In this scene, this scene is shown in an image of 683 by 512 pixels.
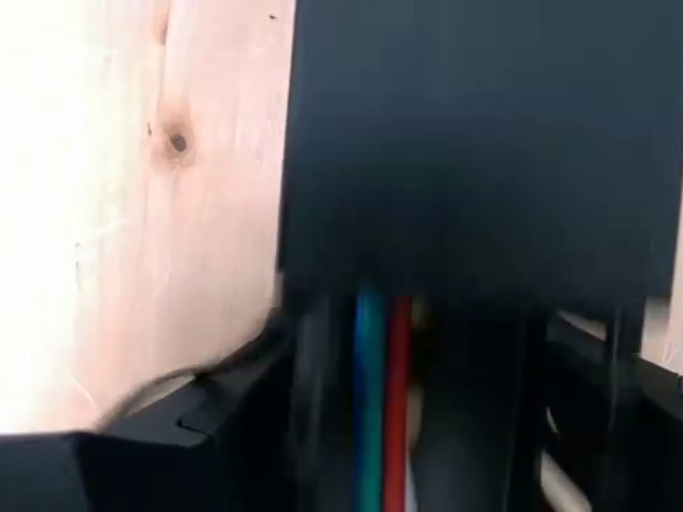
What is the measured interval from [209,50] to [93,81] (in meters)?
0.026

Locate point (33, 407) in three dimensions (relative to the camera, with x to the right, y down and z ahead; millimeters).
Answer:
(-66, 33, 105)

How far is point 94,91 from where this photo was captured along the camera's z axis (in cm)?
10.3

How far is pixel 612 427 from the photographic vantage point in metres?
0.071

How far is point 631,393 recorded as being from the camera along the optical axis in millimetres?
67

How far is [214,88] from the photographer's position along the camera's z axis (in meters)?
0.101

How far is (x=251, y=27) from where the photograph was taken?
0.100 meters

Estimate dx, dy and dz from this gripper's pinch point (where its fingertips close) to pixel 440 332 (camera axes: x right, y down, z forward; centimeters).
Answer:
(0.1, -0.4, -1.3)

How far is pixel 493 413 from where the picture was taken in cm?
9.4

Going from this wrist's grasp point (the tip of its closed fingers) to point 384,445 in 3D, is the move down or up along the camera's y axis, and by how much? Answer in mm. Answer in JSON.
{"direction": "down", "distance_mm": 19}

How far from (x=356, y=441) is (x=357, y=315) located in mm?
26

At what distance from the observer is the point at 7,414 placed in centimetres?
10.5

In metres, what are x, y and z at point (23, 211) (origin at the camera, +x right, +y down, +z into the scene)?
(-0.067, -0.010, 0.104)

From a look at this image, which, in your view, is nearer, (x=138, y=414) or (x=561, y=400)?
(x=138, y=414)

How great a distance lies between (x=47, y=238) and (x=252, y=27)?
6.3 cm

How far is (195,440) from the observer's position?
0.185ft

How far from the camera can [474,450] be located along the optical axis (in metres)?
0.095

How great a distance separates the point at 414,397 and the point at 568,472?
0.033m

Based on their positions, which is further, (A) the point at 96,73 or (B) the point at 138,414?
(A) the point at 96,73

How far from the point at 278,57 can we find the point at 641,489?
0.104m

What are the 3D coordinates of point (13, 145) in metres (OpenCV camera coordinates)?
(-0.069, -0.023, 0.104)

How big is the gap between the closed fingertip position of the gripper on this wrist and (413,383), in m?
0.015

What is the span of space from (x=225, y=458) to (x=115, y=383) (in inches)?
2.10

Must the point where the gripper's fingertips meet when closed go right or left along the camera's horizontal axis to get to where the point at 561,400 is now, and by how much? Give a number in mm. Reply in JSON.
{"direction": "right", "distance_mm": 24}
